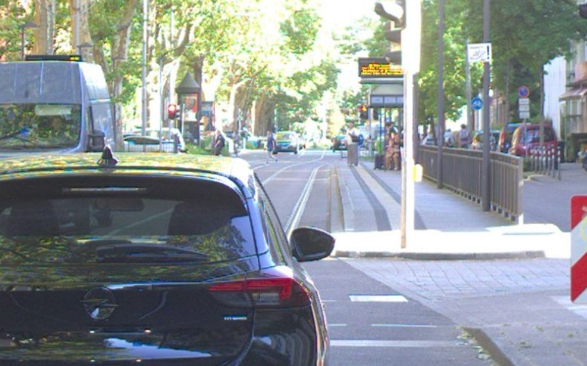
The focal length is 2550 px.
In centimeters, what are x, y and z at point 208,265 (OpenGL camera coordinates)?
(-31, -29, -919)

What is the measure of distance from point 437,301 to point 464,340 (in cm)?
446

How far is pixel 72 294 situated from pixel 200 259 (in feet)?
1.55

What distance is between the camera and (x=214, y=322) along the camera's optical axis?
9.06 meters

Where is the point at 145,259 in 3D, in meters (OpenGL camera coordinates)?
(-0.53, -0.27, -9.09)

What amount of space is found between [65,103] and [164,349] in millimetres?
31158

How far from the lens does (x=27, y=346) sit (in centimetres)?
899

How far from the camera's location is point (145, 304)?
9.05 m

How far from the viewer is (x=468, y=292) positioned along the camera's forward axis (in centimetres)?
2456

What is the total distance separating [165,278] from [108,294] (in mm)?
217

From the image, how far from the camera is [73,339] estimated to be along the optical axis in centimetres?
903

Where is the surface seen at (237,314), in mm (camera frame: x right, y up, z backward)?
(-201, -465, -9082)

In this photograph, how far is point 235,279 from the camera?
29.7ft

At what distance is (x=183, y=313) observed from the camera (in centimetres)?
907

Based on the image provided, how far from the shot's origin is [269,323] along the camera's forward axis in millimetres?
9132

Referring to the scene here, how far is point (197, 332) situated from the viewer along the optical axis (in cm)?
905
